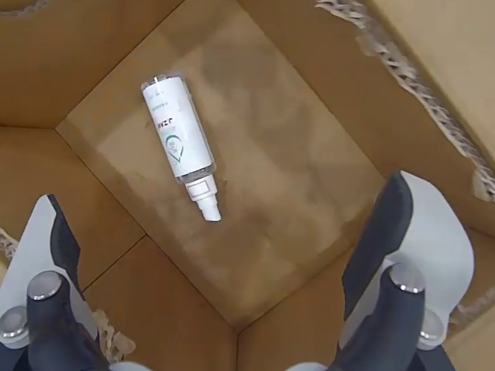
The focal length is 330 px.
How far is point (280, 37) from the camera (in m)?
0.271
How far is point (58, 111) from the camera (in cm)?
29.5
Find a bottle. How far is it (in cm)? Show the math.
Pixel: (181, 137)
Edges: (159, 76), (216, 221)
Apparent size = sqrt((216 - 159)**2 + (221 - 76)**2) = 156 px
True size ~ 13.6 cm
Depth = focal length * true size / apparent size = 330 * 13.6 / 156 = 28.8 cm
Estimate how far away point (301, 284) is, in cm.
32.2
